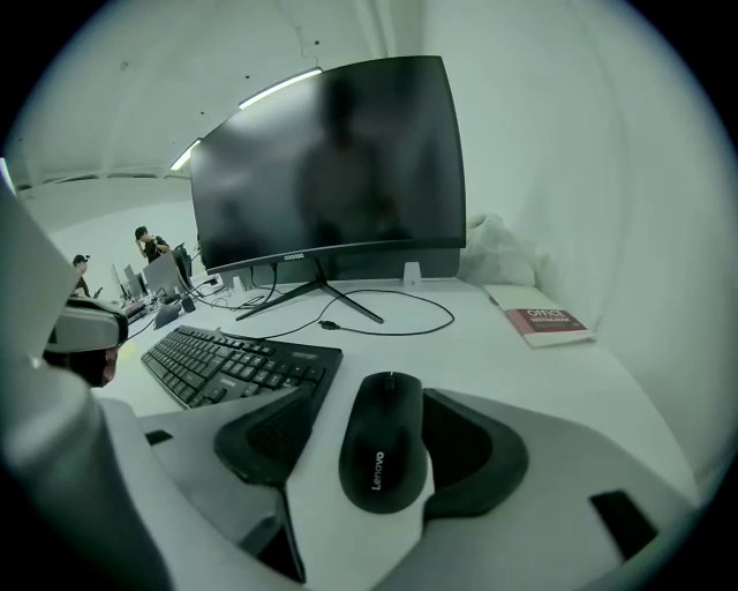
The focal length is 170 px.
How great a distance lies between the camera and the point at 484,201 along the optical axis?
17.25 inches

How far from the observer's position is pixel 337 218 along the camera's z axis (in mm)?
273

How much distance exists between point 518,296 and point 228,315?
64.3cm

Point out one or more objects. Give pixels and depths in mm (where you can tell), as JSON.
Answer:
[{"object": "dark monitor", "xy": [329, 163], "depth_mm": 239}, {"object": "black mouse", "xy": [381, 455]}]

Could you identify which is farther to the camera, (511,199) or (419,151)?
(511,199)

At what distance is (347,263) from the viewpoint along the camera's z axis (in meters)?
0.43

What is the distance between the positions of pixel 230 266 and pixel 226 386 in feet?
1.05

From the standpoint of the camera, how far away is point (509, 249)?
32.6cm

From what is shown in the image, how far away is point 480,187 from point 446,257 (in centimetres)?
30.8

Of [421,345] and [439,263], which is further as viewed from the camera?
[439,263]

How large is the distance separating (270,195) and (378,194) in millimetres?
203

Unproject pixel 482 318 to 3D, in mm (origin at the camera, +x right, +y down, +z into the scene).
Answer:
(180, 29, 249)

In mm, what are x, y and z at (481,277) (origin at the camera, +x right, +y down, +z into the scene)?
(258, -51, 361)

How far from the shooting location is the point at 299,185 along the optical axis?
0.26 m

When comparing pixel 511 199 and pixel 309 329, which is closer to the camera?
pixel 309 329

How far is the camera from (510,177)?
38.1 cm

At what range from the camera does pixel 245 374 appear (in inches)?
6.17

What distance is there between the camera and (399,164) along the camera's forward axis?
225 millimetres
